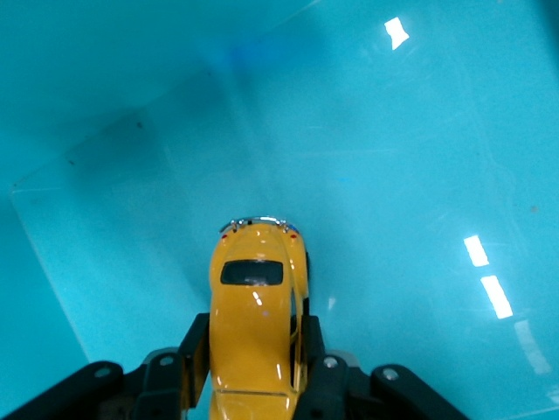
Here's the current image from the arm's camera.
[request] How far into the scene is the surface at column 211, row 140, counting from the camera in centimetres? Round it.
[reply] Around 17cm
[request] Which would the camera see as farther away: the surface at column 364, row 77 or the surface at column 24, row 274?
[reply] The surface at column 24, row 274
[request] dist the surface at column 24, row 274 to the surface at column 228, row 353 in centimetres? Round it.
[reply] Around 15cm
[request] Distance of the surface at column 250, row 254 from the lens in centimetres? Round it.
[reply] Around 15cm
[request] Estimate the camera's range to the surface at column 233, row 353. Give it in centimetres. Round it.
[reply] Around 14cm
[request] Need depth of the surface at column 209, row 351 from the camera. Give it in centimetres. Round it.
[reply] Around 15cm
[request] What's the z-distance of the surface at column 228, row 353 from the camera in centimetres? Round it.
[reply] Around 14cm
